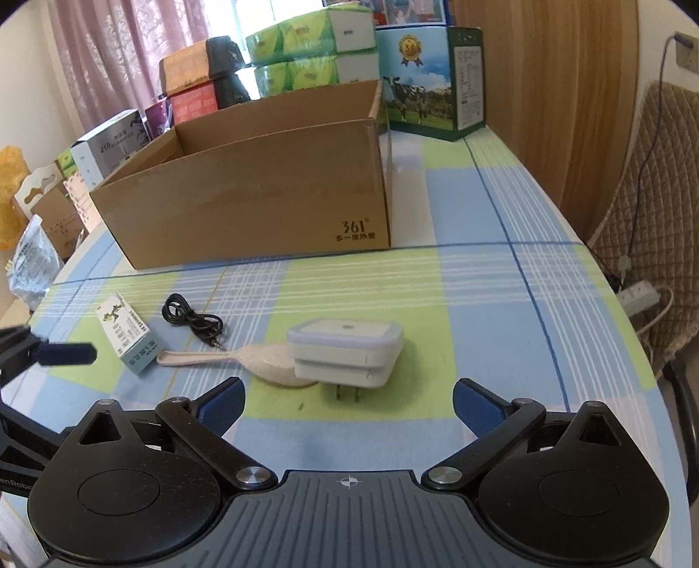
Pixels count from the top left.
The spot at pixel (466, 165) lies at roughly 0.41 metres from the camera.
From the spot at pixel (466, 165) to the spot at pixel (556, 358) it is 0.32 metres.
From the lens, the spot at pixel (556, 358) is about 0.20 metres away.
